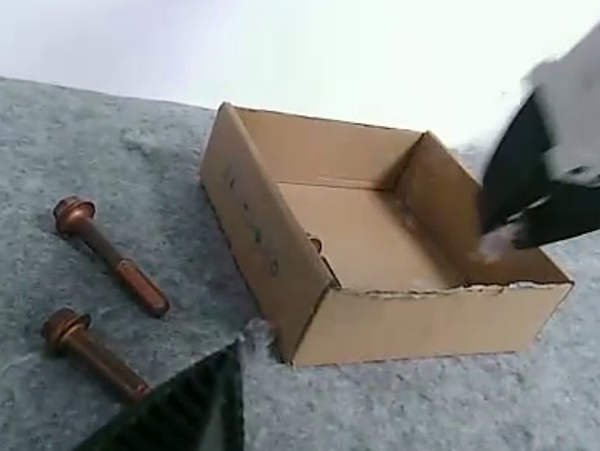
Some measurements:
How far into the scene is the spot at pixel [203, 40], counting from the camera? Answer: 471 mm
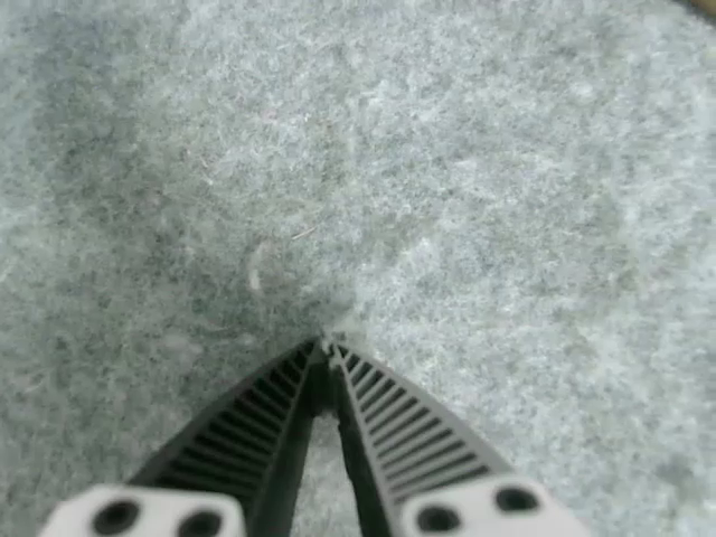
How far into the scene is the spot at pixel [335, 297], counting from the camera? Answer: 133 mm
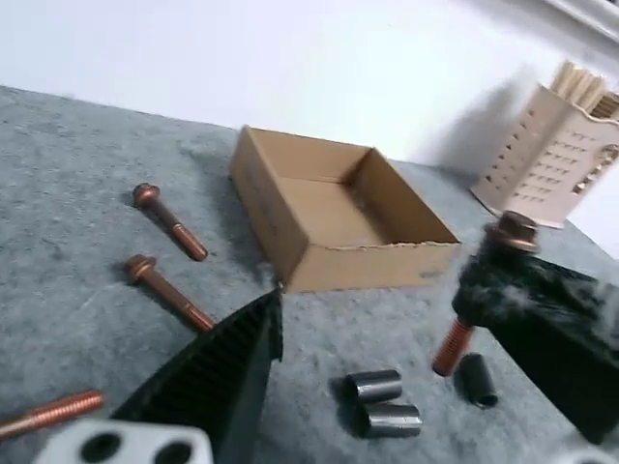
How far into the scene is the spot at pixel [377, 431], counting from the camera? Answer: 236 mm
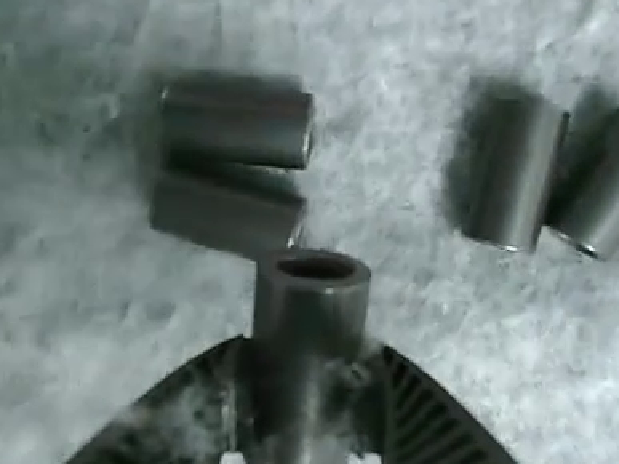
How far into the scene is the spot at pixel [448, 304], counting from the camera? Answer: 173 mm
